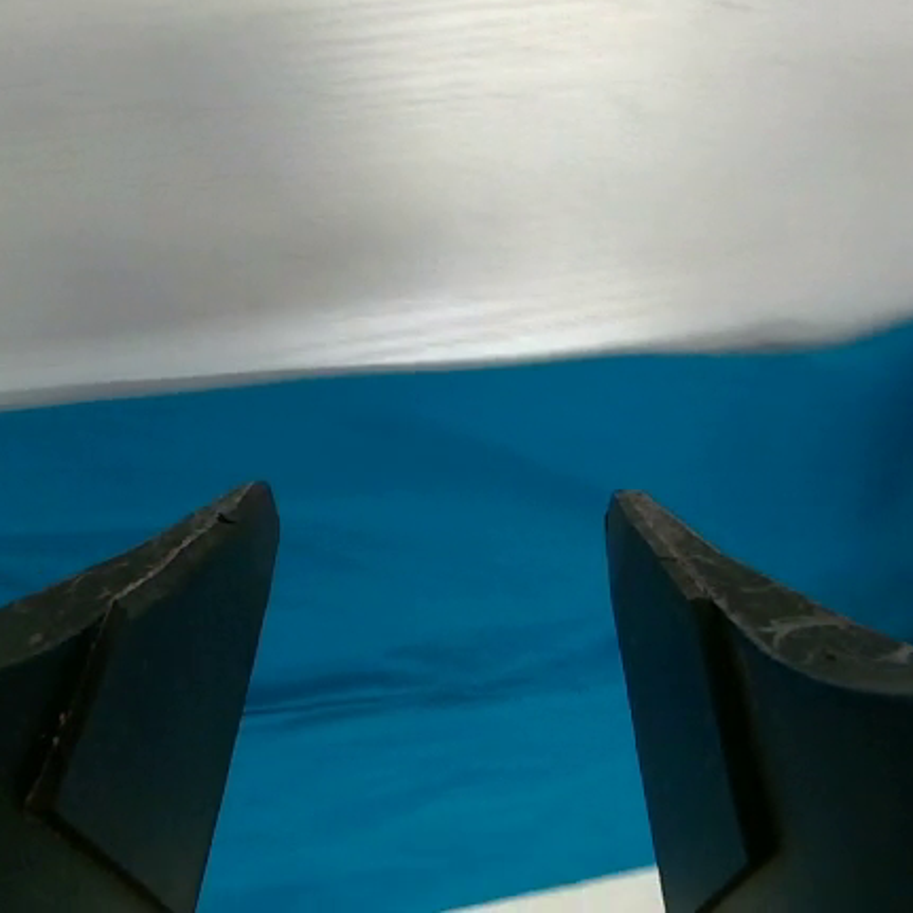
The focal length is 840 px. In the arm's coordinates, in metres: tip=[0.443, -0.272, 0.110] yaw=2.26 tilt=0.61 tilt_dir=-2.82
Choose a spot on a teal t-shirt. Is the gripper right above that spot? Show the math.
Teal t-shirt: pixel (441, 596)
Going straight down, the gripper lands at: (375, 378)
Error right in the image ≈ 0.018 m
Error up in the image ≈ -0.072 m
Image right, in the arm's axes = (cos(yaw), sin(yaw)) = (cos(2.26), sin(2.26)) = (-0.636, 0.772)
Image up, in the arm's axes = (-sin(yaw), cos(yaw)) = (-0.772, -0.636)
Move = error right × image right + error up × image up = 0.018 × (-0.636, 0.772) + (-0.072) × (-0.772, -0.636) = (0.044, 0.060) m
New position = tip + move = (0.443, -0.272) + (0.044, 0.060) = (0.487, -0.212) m
Length of the move = √(0.044² + 0.060²) = 0.074 m
Lined up (within 0.02 m)? 0.074 ≥ 0.02, so no
